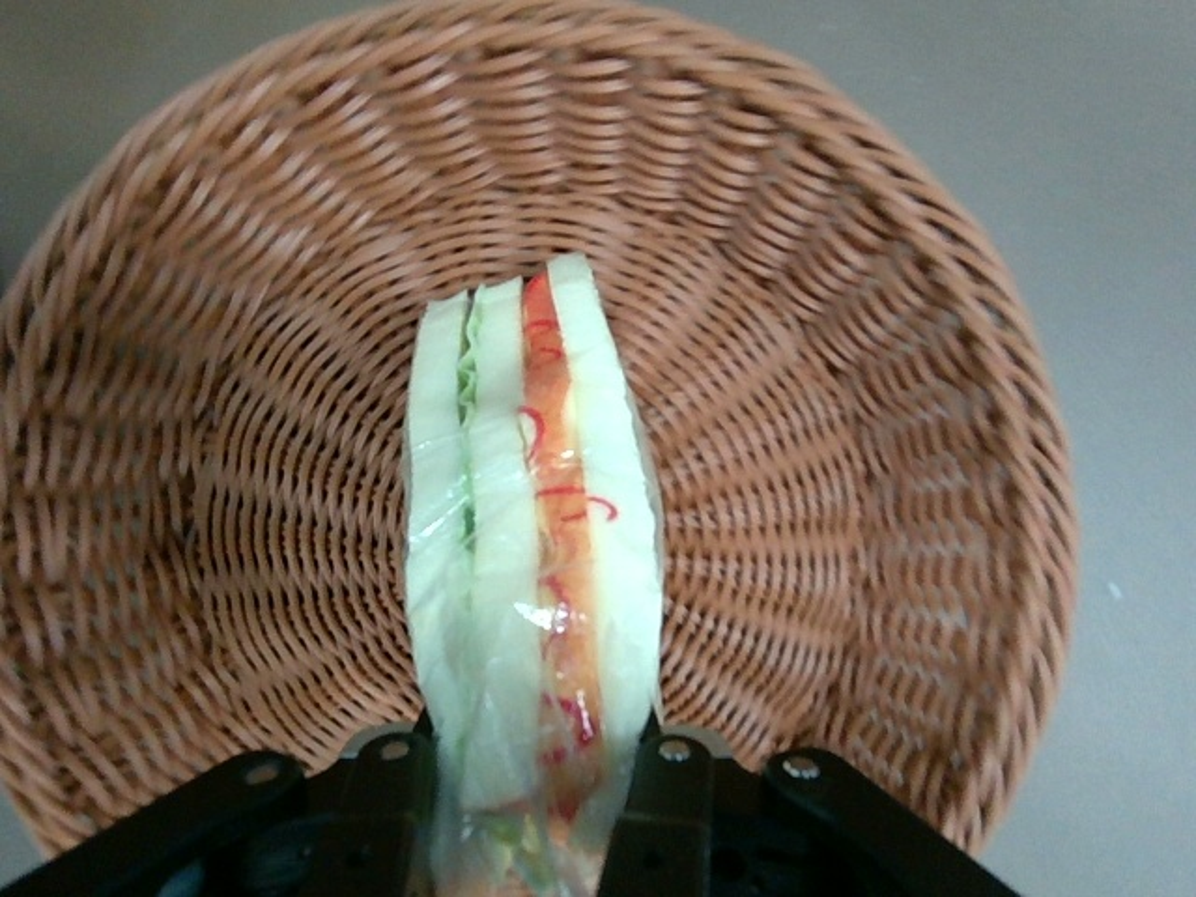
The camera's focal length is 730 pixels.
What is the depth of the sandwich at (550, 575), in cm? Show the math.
True span ≈ 5.0 cm
Endpoints: (406, 575), (662, 575)
Apparent span = 662 - 406 = 256 px
Depth = focal length * true span / apparent span = 730 * 5.0 / 256 = 14.3 cm
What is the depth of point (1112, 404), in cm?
24.8
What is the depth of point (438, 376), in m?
0.173
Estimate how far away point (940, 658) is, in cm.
20.9
